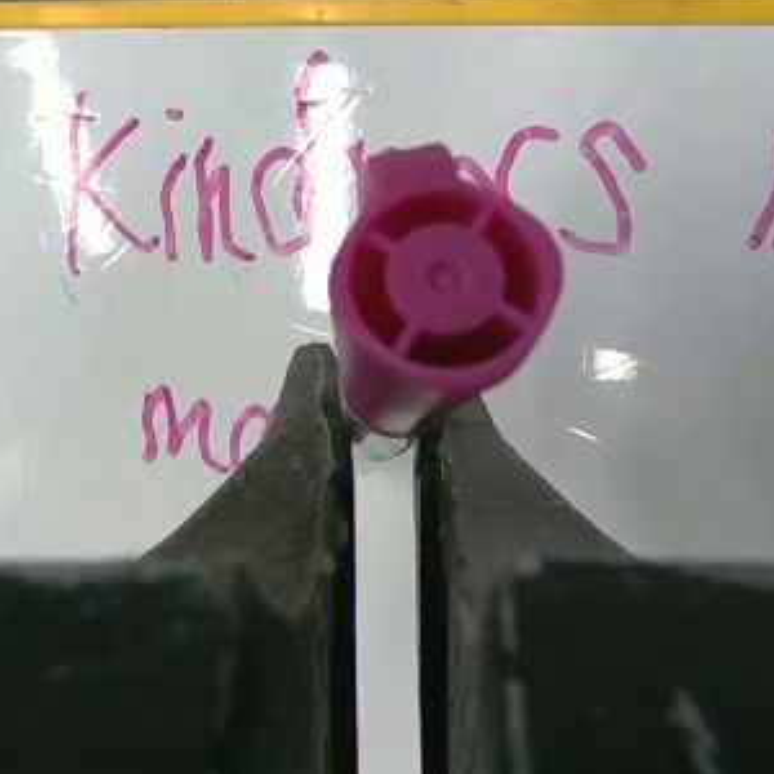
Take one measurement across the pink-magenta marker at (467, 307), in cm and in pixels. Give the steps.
True span ≈ 1.4 cm
Opposite edges: (333, 263), (541, 332)
Apparent span = sqrt((541 - 333)^2 + (332 - 263)^2) = 219 px
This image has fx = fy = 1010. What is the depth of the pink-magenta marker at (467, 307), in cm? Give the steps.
Depth = focal length * true span / apparent span = 1010 * 1.4 / 219 = 6.5 cm
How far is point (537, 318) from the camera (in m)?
0.06
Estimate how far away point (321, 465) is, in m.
0.10
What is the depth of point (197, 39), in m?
0.20
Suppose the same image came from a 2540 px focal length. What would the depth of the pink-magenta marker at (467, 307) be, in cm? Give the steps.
Depth = focal length * true span / apparent span = 2540 * 1.4 / 219 = 16.2 cm
